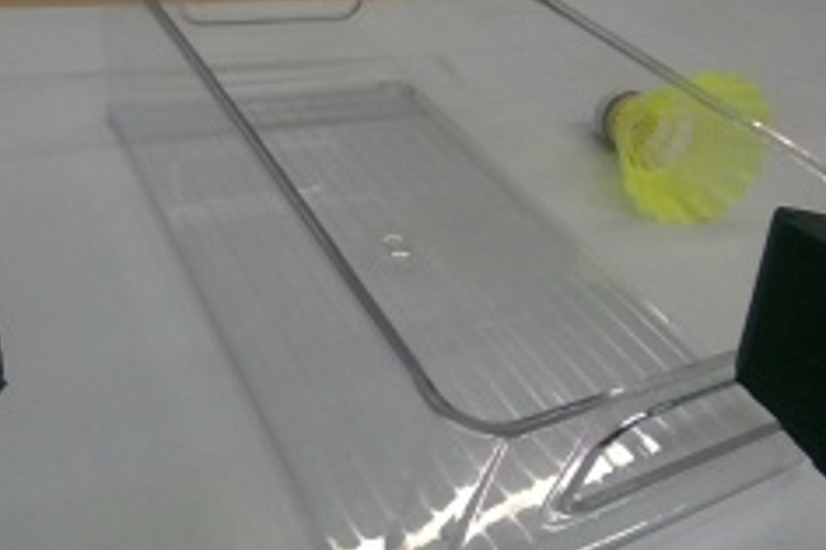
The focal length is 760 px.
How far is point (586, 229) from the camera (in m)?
0.313
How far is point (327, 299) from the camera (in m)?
0.165
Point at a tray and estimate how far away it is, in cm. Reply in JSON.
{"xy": [477, 324], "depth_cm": 25.7}
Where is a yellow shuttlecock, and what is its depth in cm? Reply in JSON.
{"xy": [687, 148], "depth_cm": 24.6}
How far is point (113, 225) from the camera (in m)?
0.269
